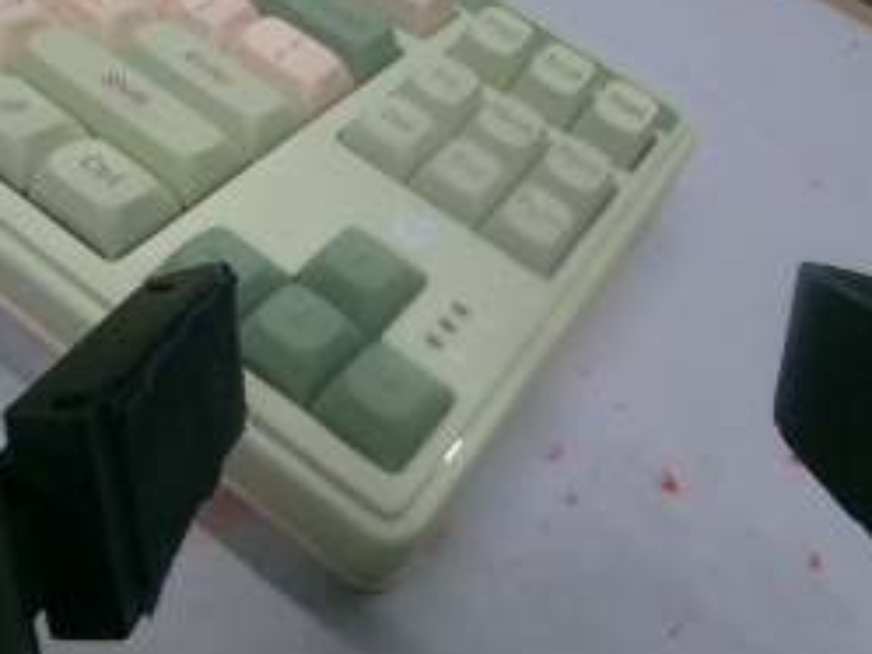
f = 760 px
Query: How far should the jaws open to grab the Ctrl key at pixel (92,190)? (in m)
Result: 0.023
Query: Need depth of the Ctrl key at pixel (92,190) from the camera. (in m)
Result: 0.139
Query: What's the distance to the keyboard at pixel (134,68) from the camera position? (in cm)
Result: 16.7
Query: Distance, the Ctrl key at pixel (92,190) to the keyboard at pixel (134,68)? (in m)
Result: 0.042
